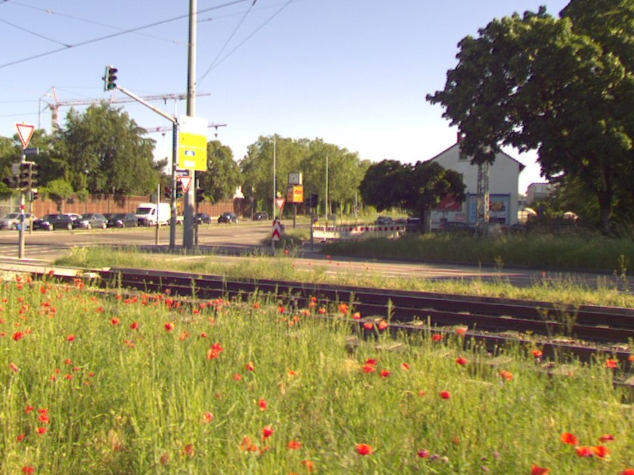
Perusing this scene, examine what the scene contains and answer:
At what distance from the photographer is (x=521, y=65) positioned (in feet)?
94.3

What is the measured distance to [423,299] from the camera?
12982 mm

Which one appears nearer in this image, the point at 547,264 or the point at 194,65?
the point at 547,264

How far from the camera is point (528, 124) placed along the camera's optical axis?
1357 inches

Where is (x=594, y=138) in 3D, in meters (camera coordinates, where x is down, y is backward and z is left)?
(-3.66, -28.05, -10.42)

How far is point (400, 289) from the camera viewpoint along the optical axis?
44.8ft

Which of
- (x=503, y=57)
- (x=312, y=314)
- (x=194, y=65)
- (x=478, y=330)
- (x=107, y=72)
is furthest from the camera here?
(x=194, y=65)

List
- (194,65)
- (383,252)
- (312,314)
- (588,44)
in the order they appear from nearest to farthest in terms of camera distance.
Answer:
(312,314) < (588,44) < (383,252) < (194,65)

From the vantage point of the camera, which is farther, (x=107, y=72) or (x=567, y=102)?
(x=567, y=102)

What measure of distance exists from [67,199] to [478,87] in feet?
186

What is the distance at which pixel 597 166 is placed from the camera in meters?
33.9

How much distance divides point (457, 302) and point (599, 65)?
1890 cm

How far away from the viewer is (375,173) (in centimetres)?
4375

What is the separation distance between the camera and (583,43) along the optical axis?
92.2ft

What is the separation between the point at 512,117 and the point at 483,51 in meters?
3.05

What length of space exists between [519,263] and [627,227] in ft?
55.5

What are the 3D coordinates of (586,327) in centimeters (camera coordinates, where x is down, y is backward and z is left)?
(106, -915, -325)

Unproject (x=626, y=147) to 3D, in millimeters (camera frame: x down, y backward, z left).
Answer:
(-3201, -26886, -11077)

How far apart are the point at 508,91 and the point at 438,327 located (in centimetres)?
2153

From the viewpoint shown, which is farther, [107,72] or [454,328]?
[107,72]

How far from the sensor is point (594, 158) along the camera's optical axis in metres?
31.5

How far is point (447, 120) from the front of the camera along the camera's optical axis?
104 ft

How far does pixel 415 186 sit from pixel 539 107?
32.0 ft
